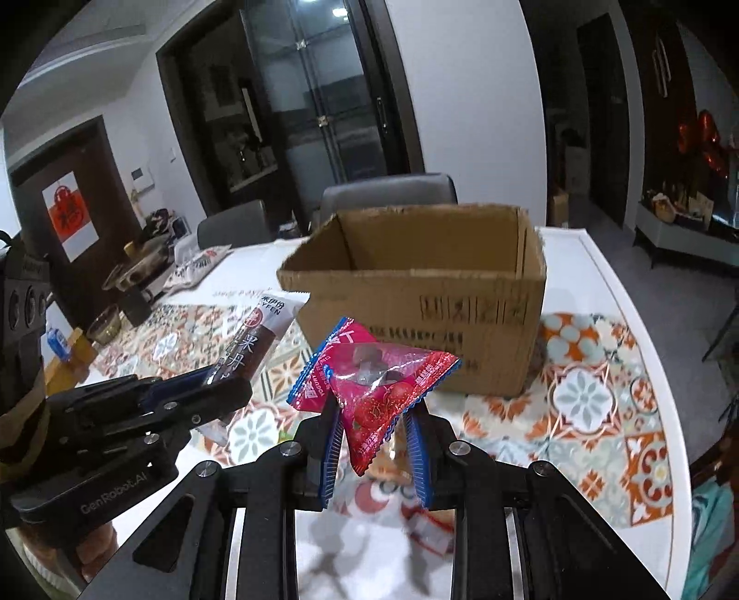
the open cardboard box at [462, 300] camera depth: 20 centimetres
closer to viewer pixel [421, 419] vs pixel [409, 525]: pixel [421, 419]
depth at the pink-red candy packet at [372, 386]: 10 centimetres
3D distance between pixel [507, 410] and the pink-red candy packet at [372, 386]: 22 centimetres
